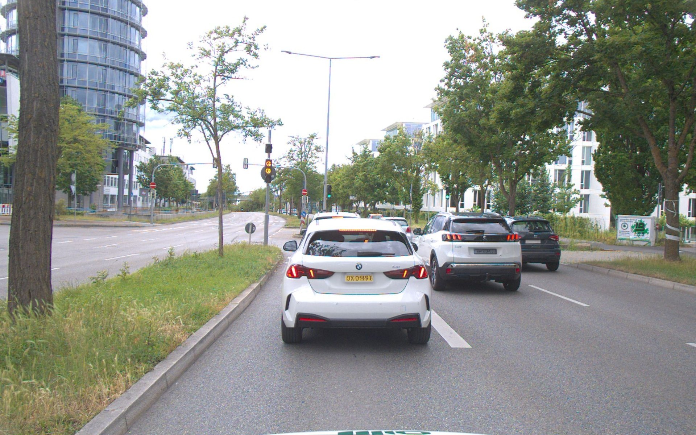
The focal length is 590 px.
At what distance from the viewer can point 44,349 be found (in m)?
5.19

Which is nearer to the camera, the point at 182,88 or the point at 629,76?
the point at 182,88

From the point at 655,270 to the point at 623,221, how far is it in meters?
17.3

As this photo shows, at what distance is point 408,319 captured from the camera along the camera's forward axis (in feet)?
21.3

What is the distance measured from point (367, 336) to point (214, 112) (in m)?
9.41

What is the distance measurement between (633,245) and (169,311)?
28.0 meters

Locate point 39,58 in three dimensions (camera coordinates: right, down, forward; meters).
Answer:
(-3.32, -1.57, 6.18)

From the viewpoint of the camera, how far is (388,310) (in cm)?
645

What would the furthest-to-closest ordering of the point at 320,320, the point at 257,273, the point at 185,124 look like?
the point at 185,124, the point at 257,273, the point at 320,320

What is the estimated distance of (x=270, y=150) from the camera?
878 inches

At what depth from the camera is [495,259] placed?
11.0m

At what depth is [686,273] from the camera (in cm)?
1374

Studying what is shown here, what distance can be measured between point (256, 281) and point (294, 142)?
6775 cm

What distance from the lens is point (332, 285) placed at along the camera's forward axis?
6492 mm

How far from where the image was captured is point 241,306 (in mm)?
9007

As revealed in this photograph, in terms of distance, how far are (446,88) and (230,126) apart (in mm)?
19300

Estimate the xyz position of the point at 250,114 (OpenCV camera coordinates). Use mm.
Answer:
(-2731, -2500, 15487)

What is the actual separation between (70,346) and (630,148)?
33.6m

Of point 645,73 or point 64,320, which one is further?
point 645,73

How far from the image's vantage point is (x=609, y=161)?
3240 cm

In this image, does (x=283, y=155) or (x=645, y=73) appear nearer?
(x=645, y=73)

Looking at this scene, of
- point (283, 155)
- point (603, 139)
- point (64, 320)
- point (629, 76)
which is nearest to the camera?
point (64, 320)

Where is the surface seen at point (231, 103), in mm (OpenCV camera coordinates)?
(-3293, -2841, 15736)
